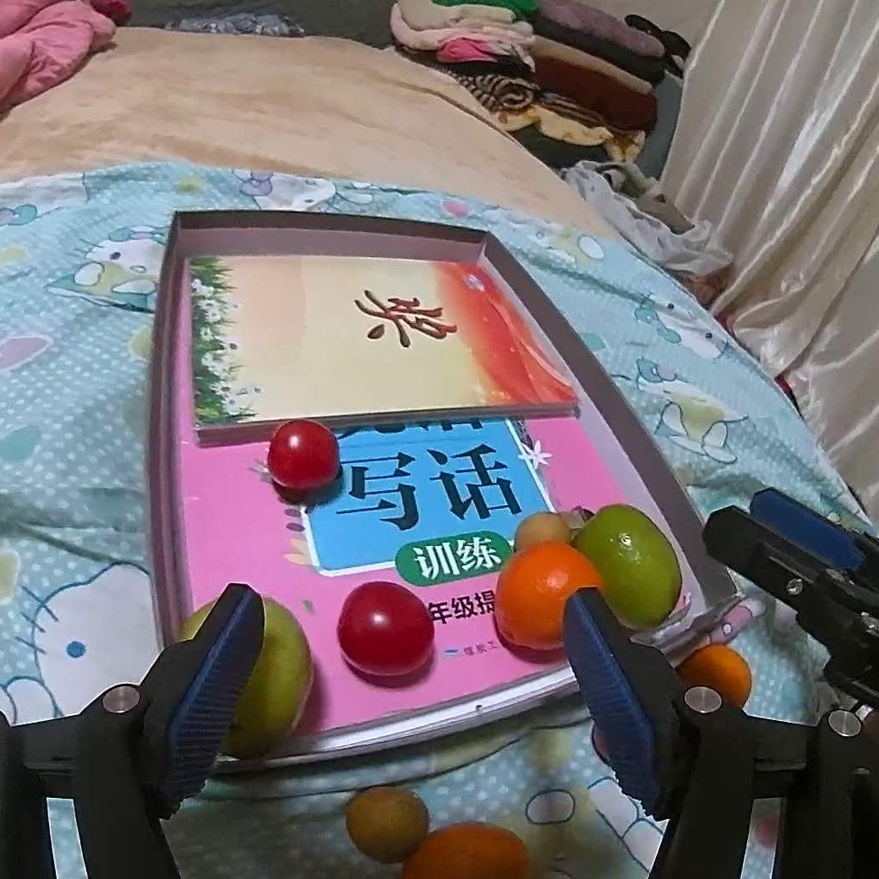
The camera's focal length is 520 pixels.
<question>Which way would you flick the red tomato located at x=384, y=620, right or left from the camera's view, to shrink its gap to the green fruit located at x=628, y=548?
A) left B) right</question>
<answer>B) right</answer>
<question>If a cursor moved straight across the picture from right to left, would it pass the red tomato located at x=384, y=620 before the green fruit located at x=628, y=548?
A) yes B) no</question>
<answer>B) no</answer>
